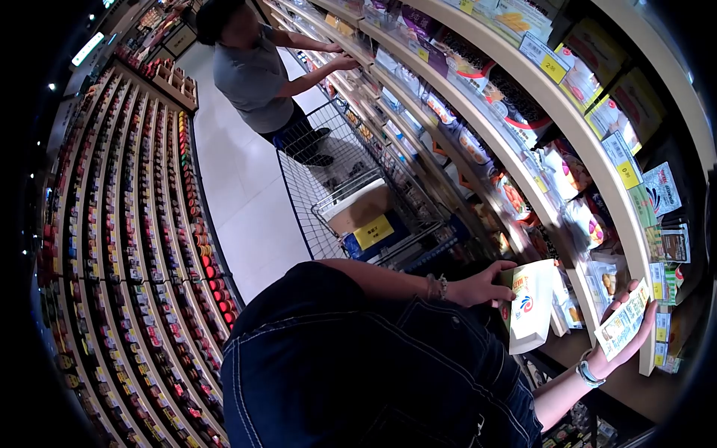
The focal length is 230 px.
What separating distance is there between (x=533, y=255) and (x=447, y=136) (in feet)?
1.426

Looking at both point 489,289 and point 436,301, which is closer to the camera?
point 489,289

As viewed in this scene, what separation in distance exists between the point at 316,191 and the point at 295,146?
306 mm

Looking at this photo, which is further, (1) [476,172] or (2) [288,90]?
(2) [288,90]

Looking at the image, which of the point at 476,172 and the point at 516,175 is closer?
the point at 516,175

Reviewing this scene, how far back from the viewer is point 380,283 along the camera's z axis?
12.67 inches

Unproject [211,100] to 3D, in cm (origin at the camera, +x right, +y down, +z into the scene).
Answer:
(-213.5, -160.0, 214.8)

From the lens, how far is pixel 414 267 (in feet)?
2.055

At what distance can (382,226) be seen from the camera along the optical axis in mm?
944

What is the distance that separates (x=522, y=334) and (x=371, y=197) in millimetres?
659

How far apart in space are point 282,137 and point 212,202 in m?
1.423

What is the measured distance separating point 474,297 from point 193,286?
1.790 meters

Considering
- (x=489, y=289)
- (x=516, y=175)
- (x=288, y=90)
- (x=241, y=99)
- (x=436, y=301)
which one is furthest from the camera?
(x=288, y=90)

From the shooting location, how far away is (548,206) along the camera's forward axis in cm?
37.0

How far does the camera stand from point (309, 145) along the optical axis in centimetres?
116.8

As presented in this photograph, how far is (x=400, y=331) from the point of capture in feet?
0.622

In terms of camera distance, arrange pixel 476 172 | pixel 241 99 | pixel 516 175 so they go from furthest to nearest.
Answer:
pixel 241 99 > pixel 476 172 > pixel 516 175

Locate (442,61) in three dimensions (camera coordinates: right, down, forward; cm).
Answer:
(15.2, -35.2, 39.9)

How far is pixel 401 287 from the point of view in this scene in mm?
319

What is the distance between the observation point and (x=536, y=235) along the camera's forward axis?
1.565ft

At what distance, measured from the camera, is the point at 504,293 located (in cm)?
27.4

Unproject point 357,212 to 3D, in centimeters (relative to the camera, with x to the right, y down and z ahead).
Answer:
(-5.8, -3.6, 86.6)

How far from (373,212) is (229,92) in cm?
77.0
